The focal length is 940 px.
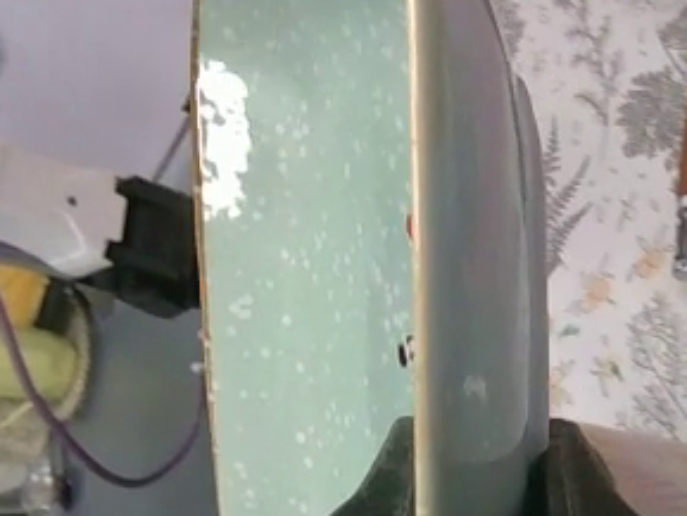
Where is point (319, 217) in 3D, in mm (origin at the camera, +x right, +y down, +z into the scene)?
(-4, -8, 190)

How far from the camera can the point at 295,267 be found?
20.0 centimetres

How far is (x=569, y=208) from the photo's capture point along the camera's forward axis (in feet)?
1.625

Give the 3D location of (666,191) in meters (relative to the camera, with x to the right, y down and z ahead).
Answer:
(0.158, -0.033, 0.441)

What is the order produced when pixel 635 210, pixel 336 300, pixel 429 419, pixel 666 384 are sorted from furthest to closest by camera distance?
pixel 635 210 > pixel 666 384 > pixel 336 300 > pixel 429 419

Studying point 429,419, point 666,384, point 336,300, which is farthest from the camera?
point 666,384

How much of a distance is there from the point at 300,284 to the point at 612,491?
0.351 feet

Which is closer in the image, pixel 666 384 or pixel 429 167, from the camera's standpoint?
pixel 429 167

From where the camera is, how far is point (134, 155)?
3.428 ft

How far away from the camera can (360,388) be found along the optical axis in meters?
0.193

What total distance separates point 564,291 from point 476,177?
391 millimetres

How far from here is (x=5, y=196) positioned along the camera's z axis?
0.629m

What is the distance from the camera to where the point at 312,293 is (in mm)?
199

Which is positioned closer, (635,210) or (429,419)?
(429,419)

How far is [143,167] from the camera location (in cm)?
105.9

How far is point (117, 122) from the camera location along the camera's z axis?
1.012m

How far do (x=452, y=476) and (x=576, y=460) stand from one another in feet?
0.076

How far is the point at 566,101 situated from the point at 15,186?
1.149ft

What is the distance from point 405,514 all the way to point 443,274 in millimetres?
26

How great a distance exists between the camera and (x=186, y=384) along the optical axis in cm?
85.9

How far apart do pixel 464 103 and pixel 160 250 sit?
23.70 inches

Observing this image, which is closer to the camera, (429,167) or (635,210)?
(429,167)

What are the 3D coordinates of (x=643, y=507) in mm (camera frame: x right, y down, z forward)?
(93, 78, 276)
